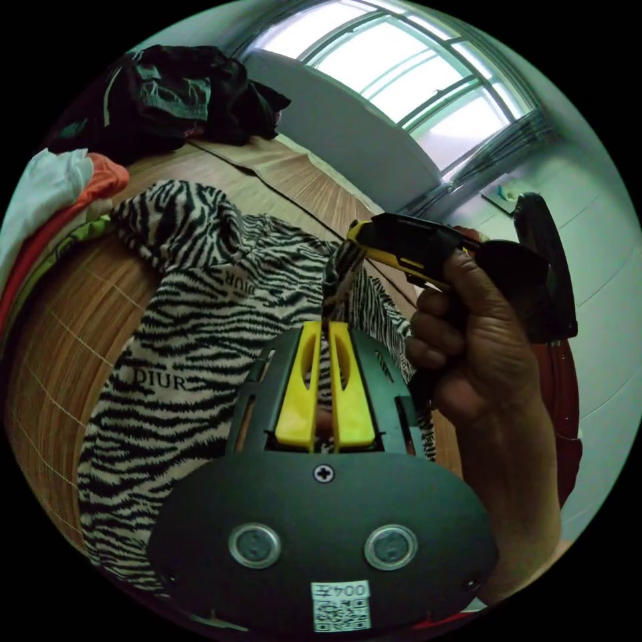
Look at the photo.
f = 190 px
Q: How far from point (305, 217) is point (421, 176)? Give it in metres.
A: 2.592 m
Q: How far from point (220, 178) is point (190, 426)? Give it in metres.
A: 0.652 m
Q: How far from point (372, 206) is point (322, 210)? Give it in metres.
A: 1.047 m
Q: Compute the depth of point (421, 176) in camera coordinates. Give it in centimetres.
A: 192.4 cm
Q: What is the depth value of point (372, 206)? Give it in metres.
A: 1.484 m
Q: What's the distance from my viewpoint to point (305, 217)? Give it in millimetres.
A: 614 mm
